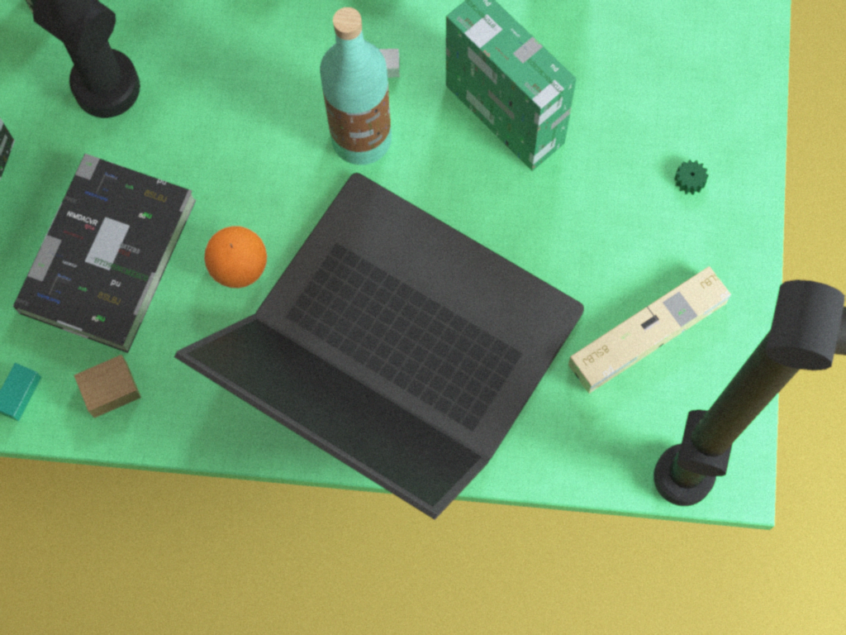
**Question:** What's the range from the camera to the block at (392, 62), in feet?
**Answer:** roughly 6.4 ft

**Question:** What's the z-distance of the book at (105, 253) from the camera, in feet?
**Answer:** roughly 6.1 ft

**Question:** Guess how far the spot at (334, 442) is from the lens. (in feet)
**Answer:** roughly 5.4 ft

**Question:** Estimate how far the block at (392, 62) lies from the book at (105, 253) in the physical scene. (in feet)
**Answer:** roughly 1.4 ft

**Question:** depth of the spot at (703, 616)
(in feet)
**Answer:** roughly 8.6 ft

**Question:** How far back from the lens is the box at (648, 329), in feet?
**Answer:** roughly 6.0 ft

**Question:** Given the spot at (537, 21) and the spot at (60, 599), return the one closer to the camera.
**Answer:** the spot at (537, 21)

**Question:** Find the depth of the laptop at (394, 346). (in feet)
**Answer:** roughly 6.1 ft

